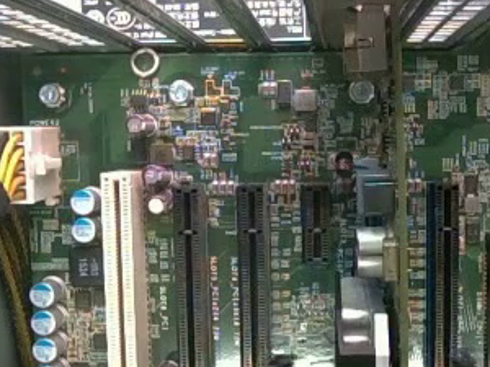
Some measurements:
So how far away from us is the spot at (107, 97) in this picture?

Approximately 21.7 cm.

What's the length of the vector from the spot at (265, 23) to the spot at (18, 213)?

approx 10.5 cm

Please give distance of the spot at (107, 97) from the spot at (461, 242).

About 12.5 cm, straight-line.

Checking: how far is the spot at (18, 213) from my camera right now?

Looks like 22.0 cm.

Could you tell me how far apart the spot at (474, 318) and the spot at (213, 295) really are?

I'd say 8.7 cm.

